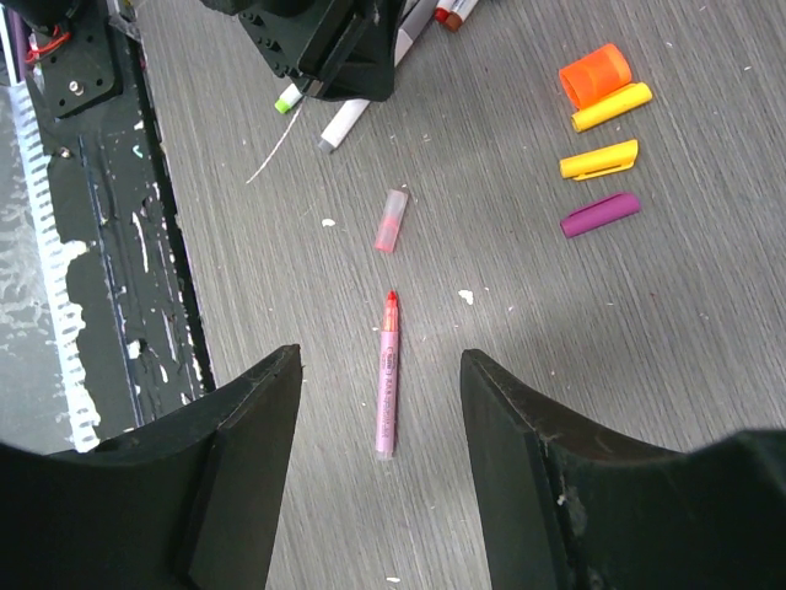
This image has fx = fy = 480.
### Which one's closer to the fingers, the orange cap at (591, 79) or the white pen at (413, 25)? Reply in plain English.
Between the orange cap at (591, 79) and the white pen at (413, 25), my fingertips are closest to the orange cap.

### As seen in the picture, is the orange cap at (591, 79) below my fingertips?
No.

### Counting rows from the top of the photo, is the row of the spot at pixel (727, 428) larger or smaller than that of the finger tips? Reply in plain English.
The row number is larger for the spot at pixel (727, 428).

